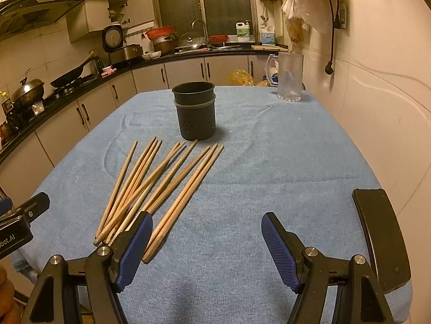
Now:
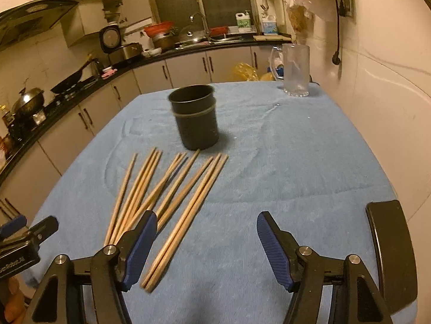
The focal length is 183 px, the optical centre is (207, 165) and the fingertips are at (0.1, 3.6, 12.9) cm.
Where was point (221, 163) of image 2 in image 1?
[217, 152]
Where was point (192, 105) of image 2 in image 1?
[194, 98]
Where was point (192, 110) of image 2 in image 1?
[193, 102]
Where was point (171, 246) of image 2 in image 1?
[168, 220]
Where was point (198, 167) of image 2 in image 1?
[195, 155]
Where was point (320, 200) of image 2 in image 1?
[308, 186]
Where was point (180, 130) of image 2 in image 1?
[180, 121]
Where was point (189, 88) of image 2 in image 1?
[191, 84]
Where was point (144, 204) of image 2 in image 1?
[143, 184]
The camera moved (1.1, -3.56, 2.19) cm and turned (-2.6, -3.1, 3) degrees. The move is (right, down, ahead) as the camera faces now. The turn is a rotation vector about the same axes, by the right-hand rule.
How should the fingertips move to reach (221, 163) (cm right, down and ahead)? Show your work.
Match in image 1: (217, 152)
Lens distortion: small
Corrected for the turn = (217, 152) rotated by (2.6, 3.1, -3) degrees = (226, 143)
Shift in y = 143 − 163 = -20 px
Pixels from centre = 143 − 165 = -22 px
Depth = (focal length × move down − pixels from centre × move ahead) ÷ shift = (183 × (-3.56) − (-22) × 2.19) ÷ (-20) = (-651.48 − (-48.18)) ÷ (-20) = -603.3 ÷ (-20) = 30.2 cm
Right of the camera = (x − centre x) × depth ÷ focal length = (221 − 207) × 30.2 ÷ 183 = 2.3 cm
Down from the camera = (y − centre y) × depth ÷ focal length = (163 − 165) × 30.2 ÷ 183 = -0.3 cm
From the fingertips = (right, down, depth) − fingertips = (2.3, -0.3, 30.2) − (0.1, 3.6, 12.9) = (2.2, -3.9, 17.3) cm
Between the fingers? no
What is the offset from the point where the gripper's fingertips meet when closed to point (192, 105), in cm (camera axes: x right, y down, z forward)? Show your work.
Match in image 1: (194, 98)
Lens distortion: too large to triangulate
Depth ≈ 27.3 cm
Right of the camera ≈ -2.2 cm
Down from the camera ≈ -9.2 cm
From the fingertips = (right, down, depth) − fingertips = (-2.2, -9.2, 27.3) − (0.1, 3.6, 12.9) = (-2.3, -12.8, 14.4) cm
Between the fingers? no
